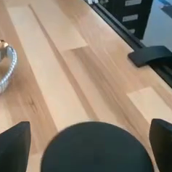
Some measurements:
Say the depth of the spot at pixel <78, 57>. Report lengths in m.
0.312 m

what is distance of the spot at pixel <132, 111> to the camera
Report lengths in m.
0.248 m

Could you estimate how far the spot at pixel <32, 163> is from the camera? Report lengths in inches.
7.8 in

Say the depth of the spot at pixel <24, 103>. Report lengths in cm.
24.8 cm

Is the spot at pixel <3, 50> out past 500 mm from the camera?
No

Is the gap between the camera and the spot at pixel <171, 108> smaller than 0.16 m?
No

